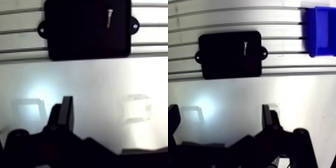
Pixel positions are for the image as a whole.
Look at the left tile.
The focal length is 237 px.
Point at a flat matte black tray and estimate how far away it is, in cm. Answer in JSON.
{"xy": [75, 35], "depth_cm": 55.4}
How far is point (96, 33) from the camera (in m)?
0.56
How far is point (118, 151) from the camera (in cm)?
72.3
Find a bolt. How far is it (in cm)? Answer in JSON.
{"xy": [109, 15], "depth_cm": 53.4}
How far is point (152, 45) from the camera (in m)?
0.59
